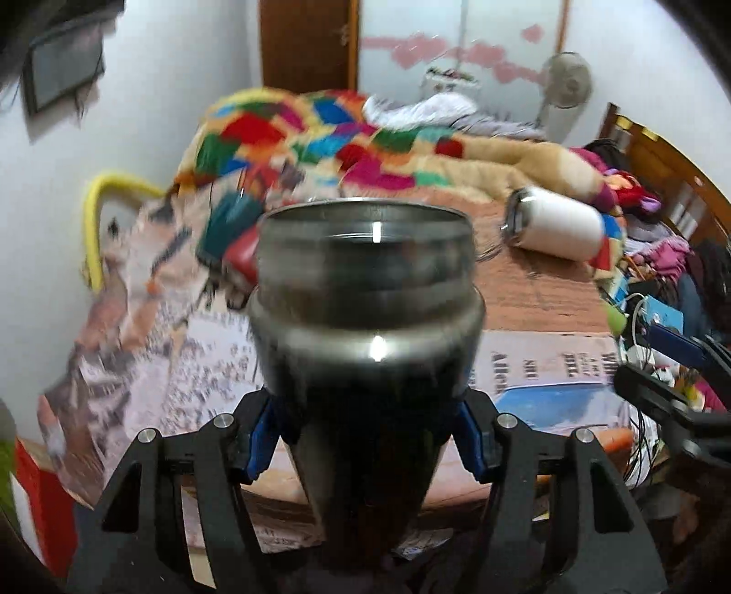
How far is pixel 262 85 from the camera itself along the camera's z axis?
6.736ft

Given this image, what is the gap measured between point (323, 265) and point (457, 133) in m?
0.827

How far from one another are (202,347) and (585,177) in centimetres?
89.1

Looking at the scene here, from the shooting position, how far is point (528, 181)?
1.931 feet

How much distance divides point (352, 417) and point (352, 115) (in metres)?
1.043

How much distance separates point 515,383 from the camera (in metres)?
0.238

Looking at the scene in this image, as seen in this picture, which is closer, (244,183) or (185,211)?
(244,183)

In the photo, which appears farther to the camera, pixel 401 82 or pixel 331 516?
pixel 401 82

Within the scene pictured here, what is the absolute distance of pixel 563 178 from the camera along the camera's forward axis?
0.544 m

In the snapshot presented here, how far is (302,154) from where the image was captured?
26.69 inches

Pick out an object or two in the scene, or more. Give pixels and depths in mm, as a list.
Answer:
- black flask (366, 366): 60 mm

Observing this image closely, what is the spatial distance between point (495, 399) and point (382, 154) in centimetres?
65.5

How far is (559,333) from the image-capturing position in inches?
10.61

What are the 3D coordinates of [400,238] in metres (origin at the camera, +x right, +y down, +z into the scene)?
(0.008, -0.013, 0.063)

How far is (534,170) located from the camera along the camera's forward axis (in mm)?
581

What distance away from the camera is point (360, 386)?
6.2 centimetres

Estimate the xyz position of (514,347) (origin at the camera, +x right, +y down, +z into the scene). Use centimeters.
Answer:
(15.5, 5.6, 26.0)

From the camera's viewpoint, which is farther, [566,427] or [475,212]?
[475,212]
